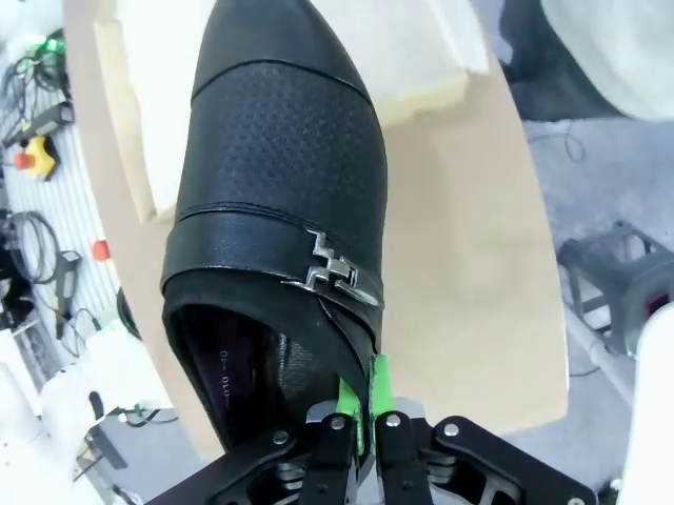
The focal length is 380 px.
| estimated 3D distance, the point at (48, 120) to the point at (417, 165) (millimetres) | 757 |
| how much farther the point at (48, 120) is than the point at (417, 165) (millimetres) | 210 |
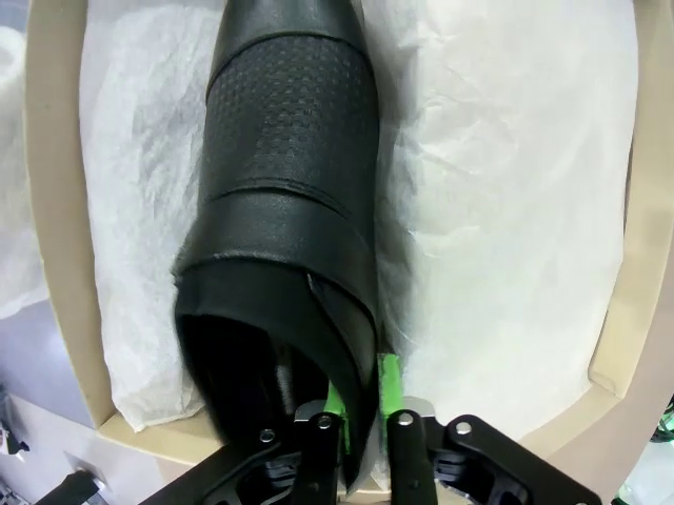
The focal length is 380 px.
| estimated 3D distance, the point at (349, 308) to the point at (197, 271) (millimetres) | 42 |
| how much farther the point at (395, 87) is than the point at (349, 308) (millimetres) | 27 |
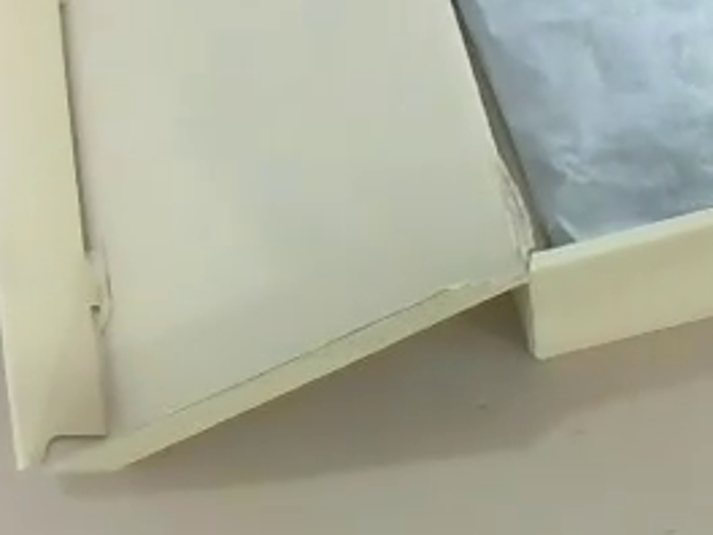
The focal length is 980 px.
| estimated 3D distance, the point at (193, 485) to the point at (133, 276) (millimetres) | 89 |
